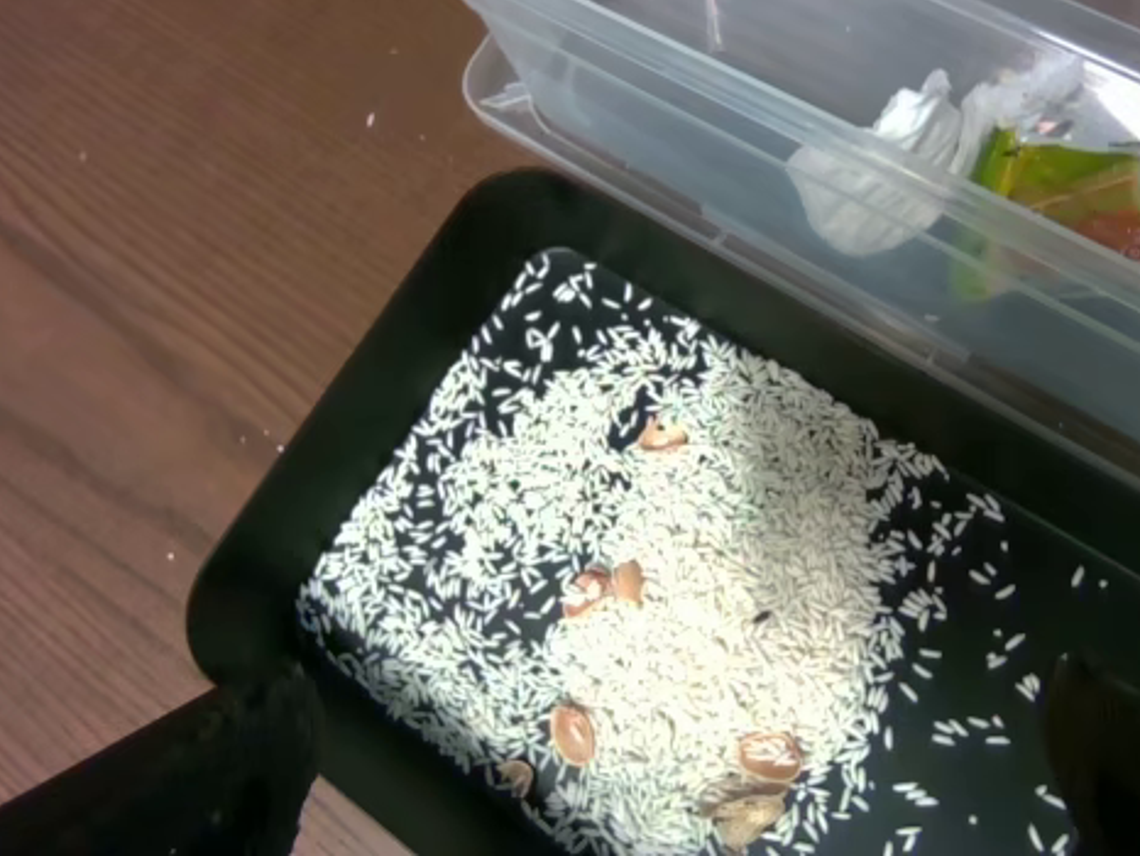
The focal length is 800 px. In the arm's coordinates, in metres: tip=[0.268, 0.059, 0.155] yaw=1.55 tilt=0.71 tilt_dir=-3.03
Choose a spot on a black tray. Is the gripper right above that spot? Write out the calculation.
Black tray: pixel (529, 211)
Where the gripper would land: (726, 649)
Error right in the picture ≈ -0.065 m
Error up in the picture ≈ 0.144 m
Picture right, in the arm's axes = (cos(yaw), sin(yaw)) = (cos(1.55), sin(1.55)) = (0.021, 1.000)
Picture up, in the arm's axes = (-sin(yaw), cos(yaw)) = (-1.000, 0.021)
Move = error right × picture right + error up × picture up = -0.065 × (0.021, 1.000) + 0.144 × (-1.000, 0.021) = (-0.145, -0.062) m
Target = tip + move = (0.268, 0.059) + (-0.145, -0.062) = (0.123, -0.003) m
Length of the move = √((-0.145)² + (-0.062)²) = 0.158 m
Lined up (within 0.02 m)? 0.158 ≥ 0.02, so no
